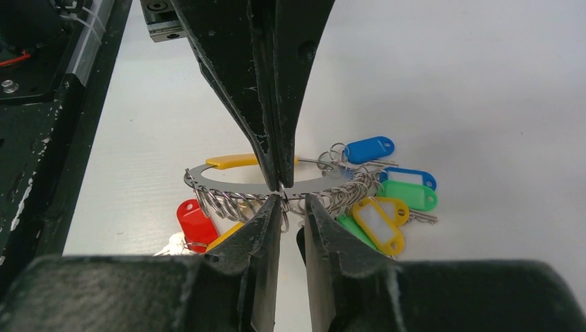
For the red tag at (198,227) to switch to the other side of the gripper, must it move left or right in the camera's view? right
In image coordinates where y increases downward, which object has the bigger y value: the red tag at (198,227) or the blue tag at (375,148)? the red tag
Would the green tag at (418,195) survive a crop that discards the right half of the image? no
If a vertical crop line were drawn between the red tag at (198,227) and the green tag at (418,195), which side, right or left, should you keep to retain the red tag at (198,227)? left
